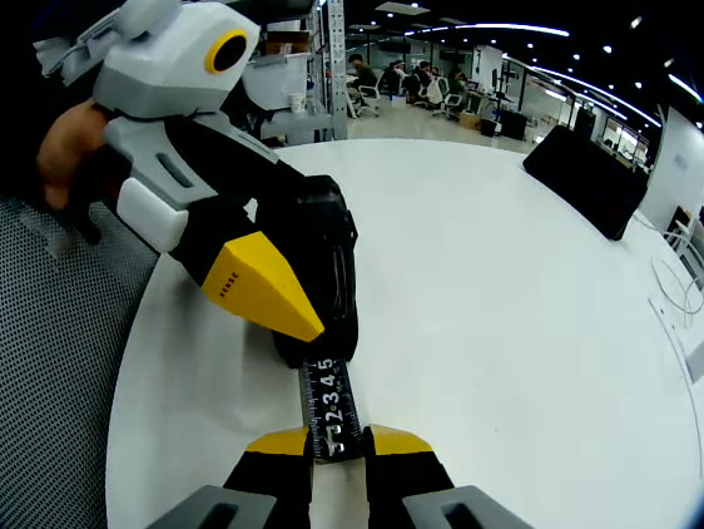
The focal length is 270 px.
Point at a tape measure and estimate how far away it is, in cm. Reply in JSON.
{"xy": [325, 382], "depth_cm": 13.0}
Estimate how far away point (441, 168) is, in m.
0.32
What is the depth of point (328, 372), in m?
0.13
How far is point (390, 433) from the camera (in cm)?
9.5
